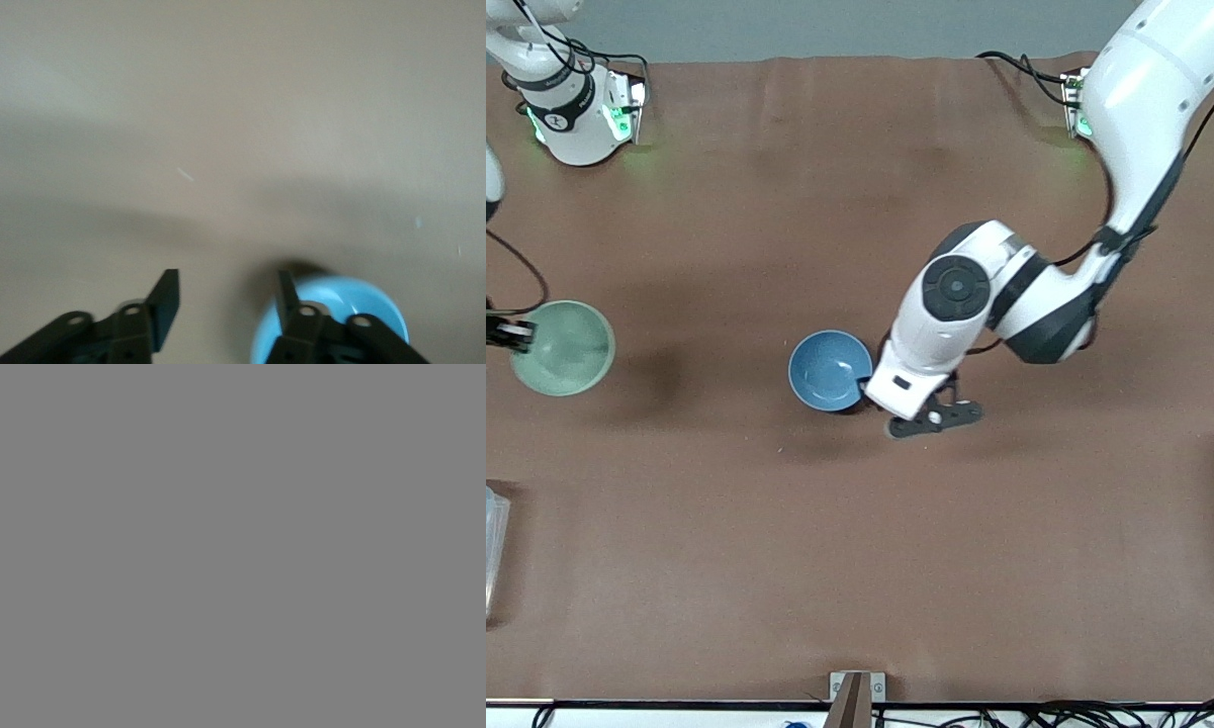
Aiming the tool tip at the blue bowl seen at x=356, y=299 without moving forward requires 4.3 inches right and 1.9 inches down.
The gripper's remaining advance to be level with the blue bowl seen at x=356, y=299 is 3.7 inches.
